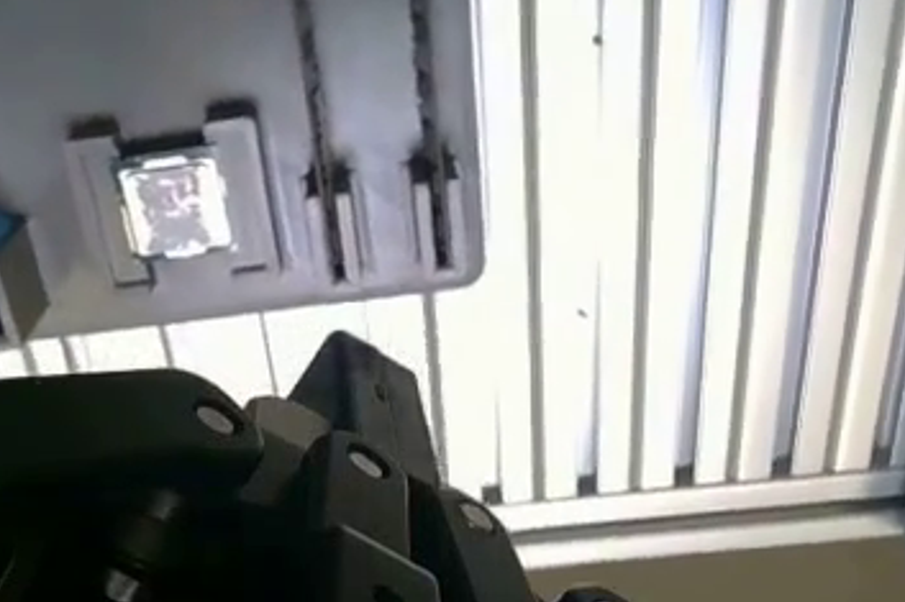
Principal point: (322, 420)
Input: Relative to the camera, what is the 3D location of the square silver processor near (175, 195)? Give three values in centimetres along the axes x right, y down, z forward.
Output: [-5.0, -7.7, 34.1]
